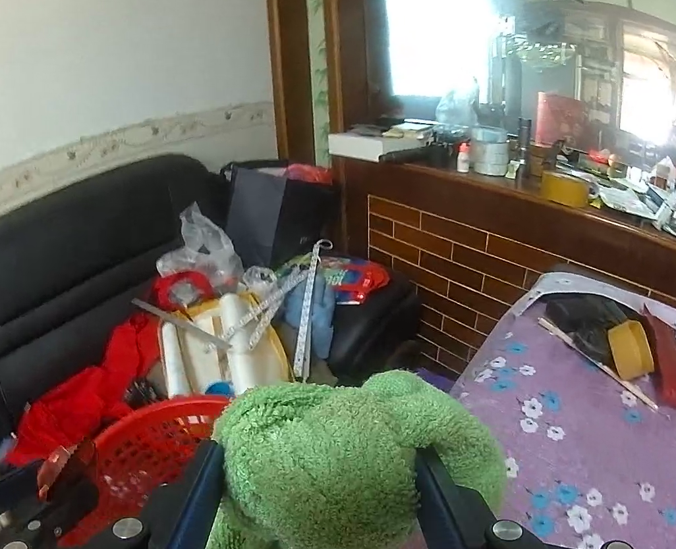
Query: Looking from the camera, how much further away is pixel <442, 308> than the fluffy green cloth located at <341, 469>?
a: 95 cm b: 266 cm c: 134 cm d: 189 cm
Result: a: 95 cm
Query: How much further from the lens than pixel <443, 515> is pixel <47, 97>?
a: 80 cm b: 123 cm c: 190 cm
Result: a: 80 cm
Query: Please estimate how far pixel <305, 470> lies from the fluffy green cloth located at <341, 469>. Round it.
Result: 1 cm
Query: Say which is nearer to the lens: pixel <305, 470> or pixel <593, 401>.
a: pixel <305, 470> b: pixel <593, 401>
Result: a: pixel <305, 470>
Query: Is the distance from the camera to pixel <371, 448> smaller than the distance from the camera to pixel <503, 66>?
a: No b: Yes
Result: b: Yes
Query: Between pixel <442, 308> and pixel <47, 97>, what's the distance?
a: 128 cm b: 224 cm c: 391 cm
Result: a: 128 cm
